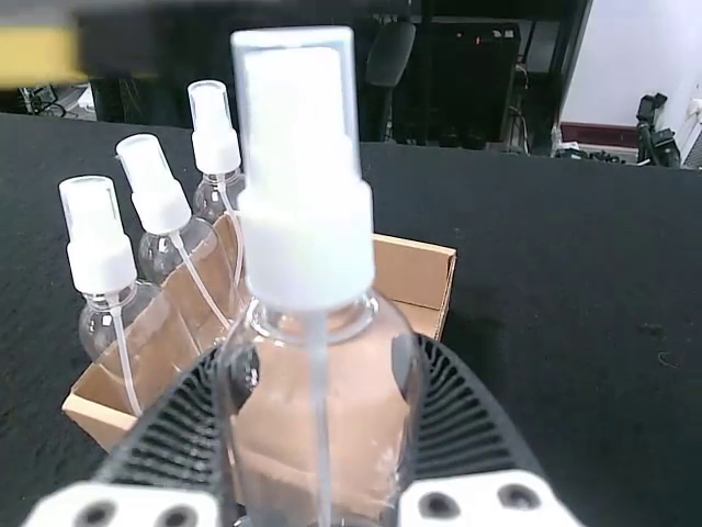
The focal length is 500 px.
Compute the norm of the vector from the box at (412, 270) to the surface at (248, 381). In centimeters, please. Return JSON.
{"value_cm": 19.2}
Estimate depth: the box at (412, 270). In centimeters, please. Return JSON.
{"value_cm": 28.5}
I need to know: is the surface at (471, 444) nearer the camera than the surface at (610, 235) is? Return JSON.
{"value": true}
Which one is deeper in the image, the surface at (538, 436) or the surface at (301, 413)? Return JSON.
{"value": "surface at (538, 436)"}
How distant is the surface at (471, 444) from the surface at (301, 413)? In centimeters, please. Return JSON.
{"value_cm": 3.3}
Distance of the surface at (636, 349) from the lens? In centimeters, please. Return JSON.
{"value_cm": 27.5}
